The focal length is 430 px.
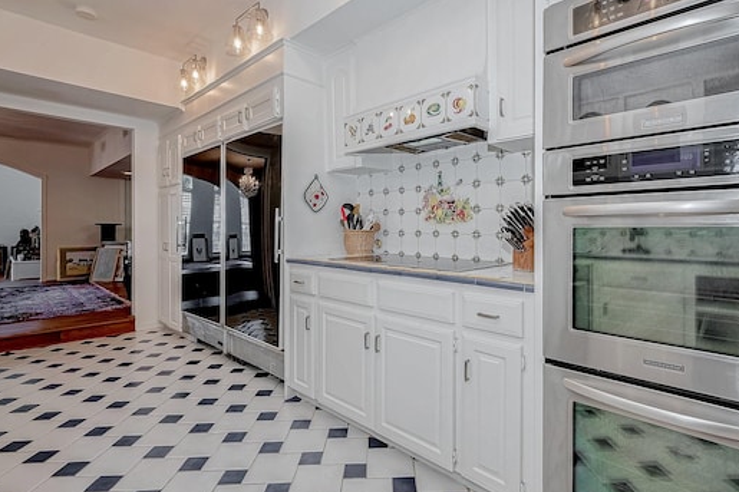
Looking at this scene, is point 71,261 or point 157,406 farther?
point 71,261

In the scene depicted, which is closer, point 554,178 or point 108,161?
point 554,178

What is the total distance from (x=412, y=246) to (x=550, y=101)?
158 centimetres

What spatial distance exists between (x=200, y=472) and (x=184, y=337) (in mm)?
2688

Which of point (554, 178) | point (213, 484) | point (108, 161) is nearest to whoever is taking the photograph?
point (554, 178)

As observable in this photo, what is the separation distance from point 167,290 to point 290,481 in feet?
11.0

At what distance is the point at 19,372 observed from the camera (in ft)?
11.9

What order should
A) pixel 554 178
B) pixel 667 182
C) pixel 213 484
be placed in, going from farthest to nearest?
pixel 213 484, pixel 554 178, pixel 667 182

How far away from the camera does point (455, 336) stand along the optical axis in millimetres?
1820

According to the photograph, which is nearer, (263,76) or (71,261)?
(263,76)

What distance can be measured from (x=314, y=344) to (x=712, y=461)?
6.54 ft

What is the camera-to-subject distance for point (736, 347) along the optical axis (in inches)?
42.1

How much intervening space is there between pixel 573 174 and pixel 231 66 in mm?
3104

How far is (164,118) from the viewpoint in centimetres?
474

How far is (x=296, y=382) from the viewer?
2.83m

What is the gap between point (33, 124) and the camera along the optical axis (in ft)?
22.1

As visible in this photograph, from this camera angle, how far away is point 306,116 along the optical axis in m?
3.00

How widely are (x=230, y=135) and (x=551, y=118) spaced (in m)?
2.79

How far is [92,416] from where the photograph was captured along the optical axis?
2740mm

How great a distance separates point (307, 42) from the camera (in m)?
2.89

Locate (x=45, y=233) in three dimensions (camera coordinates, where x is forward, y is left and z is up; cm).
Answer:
(878, 622, 27)

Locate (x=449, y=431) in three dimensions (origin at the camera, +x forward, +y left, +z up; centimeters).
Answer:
(185, -36, -80)

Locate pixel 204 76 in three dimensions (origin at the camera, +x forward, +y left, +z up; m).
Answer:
(3.87, 1.45, 1.51)
